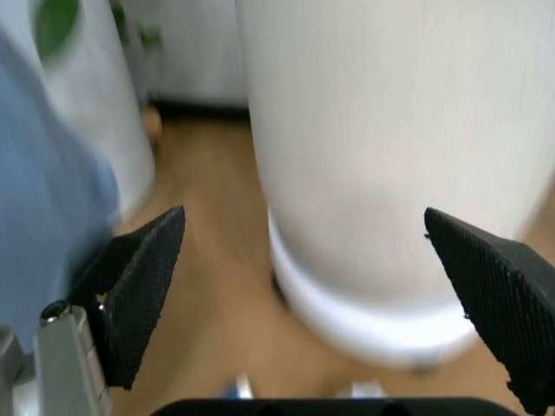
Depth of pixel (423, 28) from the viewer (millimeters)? 188
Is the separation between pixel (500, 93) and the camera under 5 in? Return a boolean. false
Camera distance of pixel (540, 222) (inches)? 22.1
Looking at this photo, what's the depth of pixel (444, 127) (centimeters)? 21.9
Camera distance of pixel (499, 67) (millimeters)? 193
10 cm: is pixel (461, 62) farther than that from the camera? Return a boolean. true
